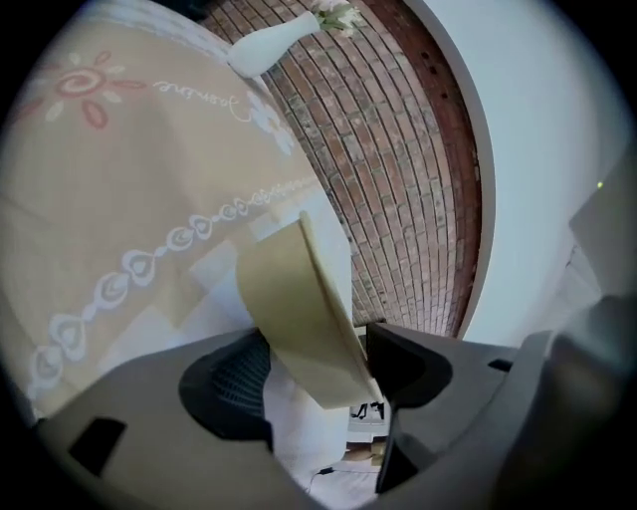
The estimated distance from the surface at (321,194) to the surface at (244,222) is 36.8 cm.
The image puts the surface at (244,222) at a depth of 13.4 cm.
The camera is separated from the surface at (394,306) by 102.2 cm.
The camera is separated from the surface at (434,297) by 92.6 cm.
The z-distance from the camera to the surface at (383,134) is 48.5 cm.
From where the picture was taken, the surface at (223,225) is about 11.1 cm away.
